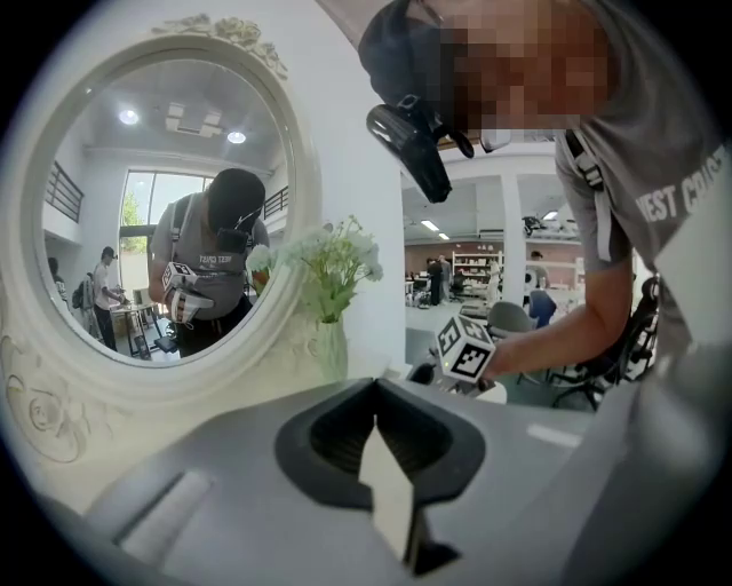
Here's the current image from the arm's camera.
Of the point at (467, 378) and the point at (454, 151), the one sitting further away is the point at (454, 151).
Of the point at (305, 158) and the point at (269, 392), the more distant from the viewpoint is the point at (305, 158).
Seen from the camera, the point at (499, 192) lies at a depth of 2046 mm.
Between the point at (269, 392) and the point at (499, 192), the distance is 3255 mm.
